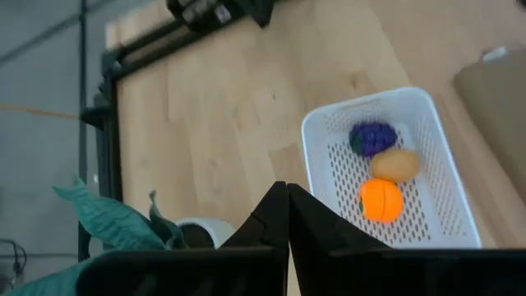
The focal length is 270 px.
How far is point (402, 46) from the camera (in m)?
0.40
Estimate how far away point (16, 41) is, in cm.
234.7
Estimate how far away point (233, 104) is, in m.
0.47
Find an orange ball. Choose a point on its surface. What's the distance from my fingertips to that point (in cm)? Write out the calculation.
Where the fingertips would meet: at (289, 197), depth: about 11.0 cm
Orange ball: at (380, 194), depth: about 31.2 cm
Forward = object depth - fingertip depth = 31.2 - 11.0 = 20.2 cm
Right of the fingertips: about 12.6 cm
Down from the fingertips: about 3.2 cm
Distance = sqrt(forward^2 + right^2 + down^2) = sqrt(20.2^2 + 12.6^2 + 3.2^2) = 24.0 cm
